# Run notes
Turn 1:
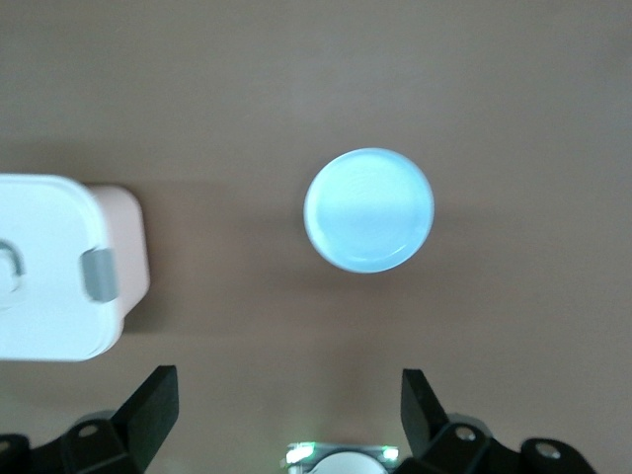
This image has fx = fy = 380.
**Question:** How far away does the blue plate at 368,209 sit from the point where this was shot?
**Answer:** The blue plate at 368,209 sits about 0.57 m away.

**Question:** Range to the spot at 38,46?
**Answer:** Looks like 0.55 m.

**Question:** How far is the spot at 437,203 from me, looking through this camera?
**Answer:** It's about 0.57 m away.

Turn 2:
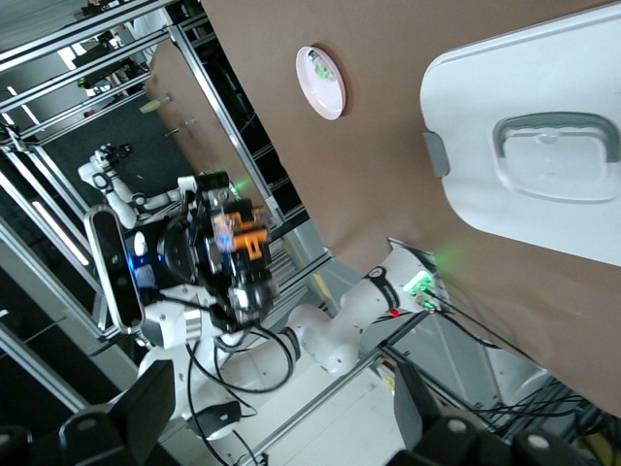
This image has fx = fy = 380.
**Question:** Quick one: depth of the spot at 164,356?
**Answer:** The depth is 0.49 m.

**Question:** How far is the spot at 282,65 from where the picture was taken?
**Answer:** Around 1.06 m.

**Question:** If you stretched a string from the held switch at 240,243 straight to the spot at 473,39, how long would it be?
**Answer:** About 0.50 m, straight-line.

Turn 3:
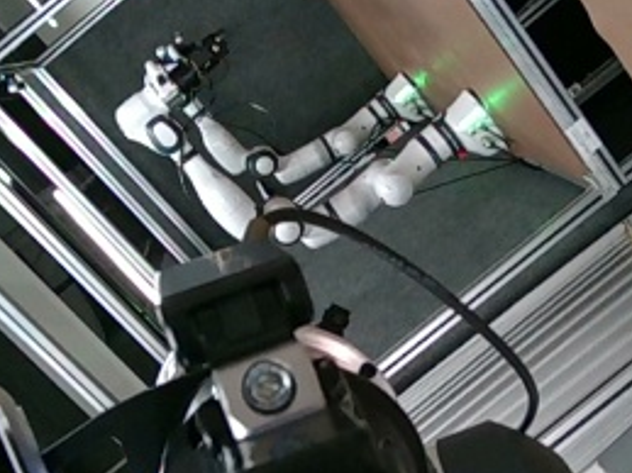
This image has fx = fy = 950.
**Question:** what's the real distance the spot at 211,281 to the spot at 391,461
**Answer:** 0.05 m or so.

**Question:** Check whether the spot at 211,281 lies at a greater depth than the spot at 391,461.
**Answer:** Yep.

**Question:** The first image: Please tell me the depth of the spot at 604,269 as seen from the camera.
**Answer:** About 0.57 m.

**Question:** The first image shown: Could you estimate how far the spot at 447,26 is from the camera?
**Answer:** About 0.51 m.

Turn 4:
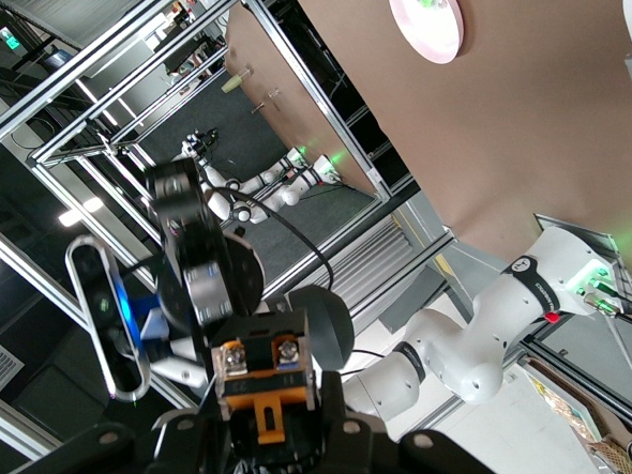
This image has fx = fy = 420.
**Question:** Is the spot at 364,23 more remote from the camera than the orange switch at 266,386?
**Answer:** Yep.

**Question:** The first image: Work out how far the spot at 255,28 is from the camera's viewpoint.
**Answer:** About 0.52 m from the camera.

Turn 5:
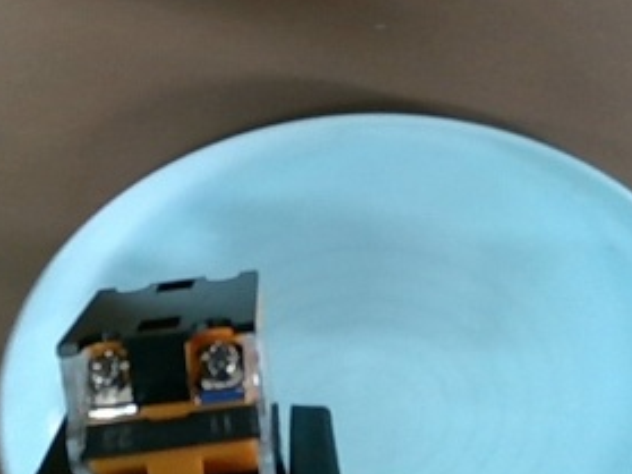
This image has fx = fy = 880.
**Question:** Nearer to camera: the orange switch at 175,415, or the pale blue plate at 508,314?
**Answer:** Going with the orange switch.

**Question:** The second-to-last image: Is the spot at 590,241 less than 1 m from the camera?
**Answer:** Yep.

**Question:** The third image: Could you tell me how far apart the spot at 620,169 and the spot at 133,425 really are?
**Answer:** It's about 2.02 m.

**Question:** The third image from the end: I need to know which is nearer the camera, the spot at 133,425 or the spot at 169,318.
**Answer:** The closer one is the spot at 169,318.

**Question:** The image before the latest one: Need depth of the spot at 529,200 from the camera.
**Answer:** Its depth is about 0.90 m.

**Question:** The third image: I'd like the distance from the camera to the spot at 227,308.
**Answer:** It's about 0.17 m away.

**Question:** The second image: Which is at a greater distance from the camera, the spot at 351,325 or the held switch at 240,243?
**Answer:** The spot at 351,325 is the farther one.

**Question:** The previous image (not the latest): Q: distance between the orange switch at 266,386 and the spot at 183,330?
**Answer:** Best guess: 0.14 m.

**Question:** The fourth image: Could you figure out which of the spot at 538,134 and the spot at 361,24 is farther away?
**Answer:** the spot at 361,24

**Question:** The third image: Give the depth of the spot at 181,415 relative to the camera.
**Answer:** The camera is 0.25 m from the spot at 181,415.

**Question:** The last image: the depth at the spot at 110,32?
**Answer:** About 0.19 m.

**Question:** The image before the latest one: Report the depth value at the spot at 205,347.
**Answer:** Roughly 0.24 m from the viewpoint.

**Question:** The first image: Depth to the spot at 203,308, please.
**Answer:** It's about 0.63 m away.

